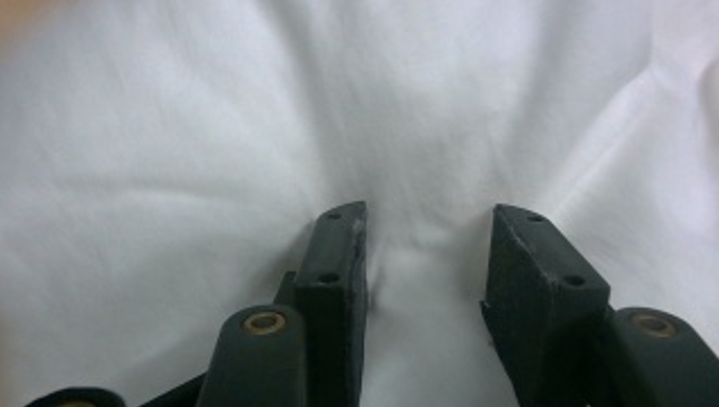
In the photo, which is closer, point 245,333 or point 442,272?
point 245,333

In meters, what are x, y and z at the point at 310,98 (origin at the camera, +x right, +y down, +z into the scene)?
(-0.011, -0.025, 0.120)

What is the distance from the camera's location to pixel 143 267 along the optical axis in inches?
4.17

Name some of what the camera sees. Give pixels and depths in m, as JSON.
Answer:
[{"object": "cloth", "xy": [186, 130], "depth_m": 0.116}]

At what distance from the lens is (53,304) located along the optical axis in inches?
4.04

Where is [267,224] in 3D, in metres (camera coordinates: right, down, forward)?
(-0.021, 0.005, 0.114)

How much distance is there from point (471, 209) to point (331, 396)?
0.06 metres

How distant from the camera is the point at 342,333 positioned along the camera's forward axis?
7.9 centimetres

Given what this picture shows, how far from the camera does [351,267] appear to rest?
8.3 cm

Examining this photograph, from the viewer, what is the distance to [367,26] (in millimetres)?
121

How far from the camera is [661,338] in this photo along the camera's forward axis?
6.7cm

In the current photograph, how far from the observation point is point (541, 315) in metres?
0.08

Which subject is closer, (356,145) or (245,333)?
(245,333)

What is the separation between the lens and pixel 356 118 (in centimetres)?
12.0

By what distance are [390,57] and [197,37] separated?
1.83 inches

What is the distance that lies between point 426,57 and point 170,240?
74 mm

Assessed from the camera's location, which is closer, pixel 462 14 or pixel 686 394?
pixel 686 394
